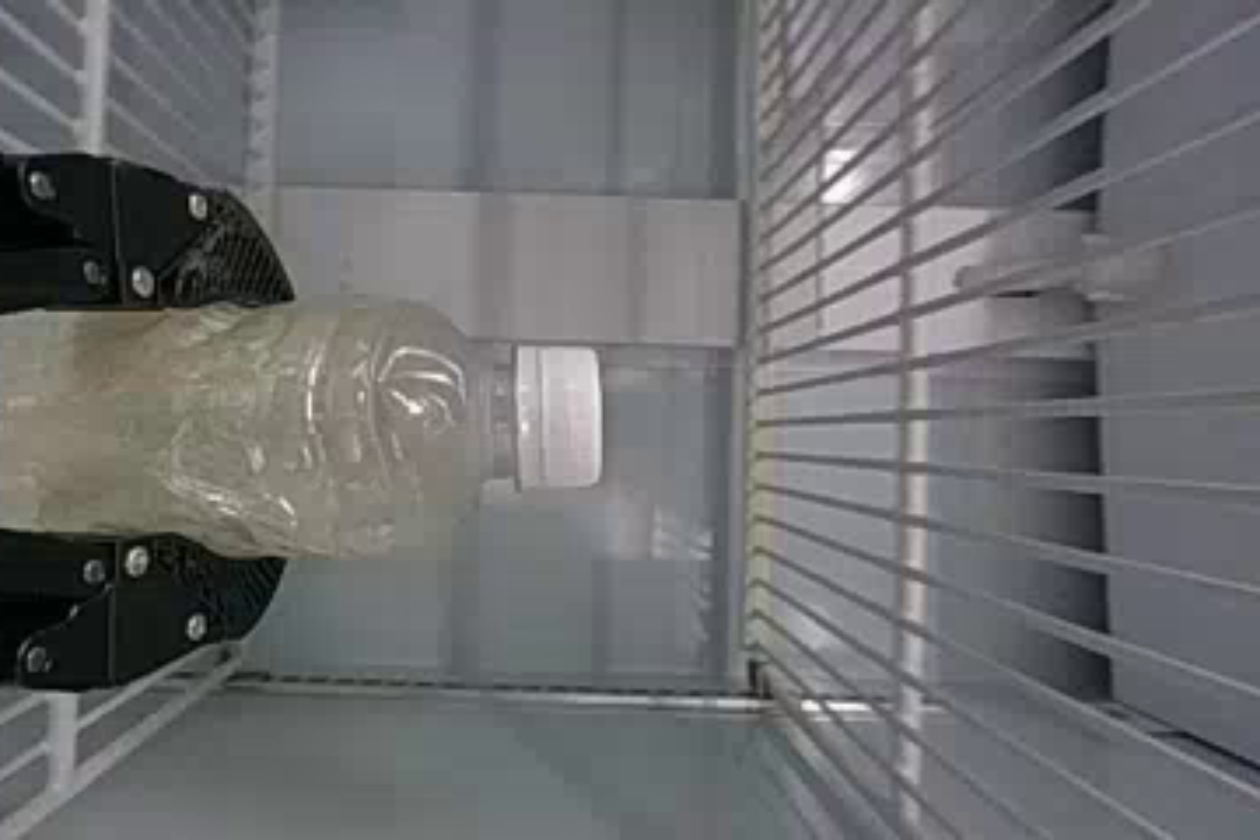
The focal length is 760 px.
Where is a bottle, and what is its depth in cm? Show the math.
Location: (295, 428)
Opposite edges: (294, 306), (294, 554)
Apparent span = 554 - 306 = 248 px
Actual span ≈ 4.8 cm
Depth = focal length · actual span / apparent span = 760 · 4.8 / 248 = 14.7 cm
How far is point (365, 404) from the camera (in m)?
0.140
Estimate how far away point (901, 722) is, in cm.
24.7
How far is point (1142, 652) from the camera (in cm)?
15.4
